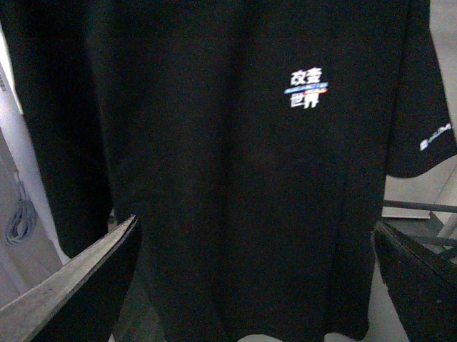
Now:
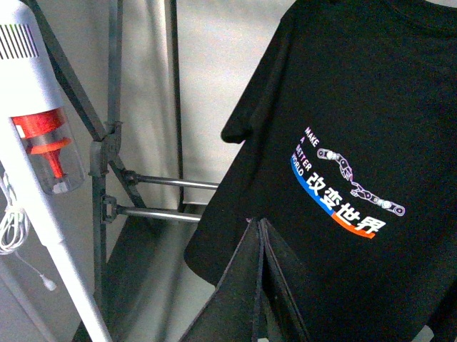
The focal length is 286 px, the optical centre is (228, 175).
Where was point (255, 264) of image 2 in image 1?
on the gripper
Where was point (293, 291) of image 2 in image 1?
on the gripper
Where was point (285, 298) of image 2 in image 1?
on the gripper
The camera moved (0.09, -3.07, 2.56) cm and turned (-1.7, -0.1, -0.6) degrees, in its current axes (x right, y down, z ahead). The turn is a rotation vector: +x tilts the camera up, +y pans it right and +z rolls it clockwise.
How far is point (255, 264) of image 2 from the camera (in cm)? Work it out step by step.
Match in image 1: it moves with the camera, so can't triangulate
Depth by eye ~ 7.6 cm
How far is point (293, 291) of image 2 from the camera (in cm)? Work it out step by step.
Match in image 1: it moves with the camera, so can't triangulate
Depth by eye ~ 6.8 cm
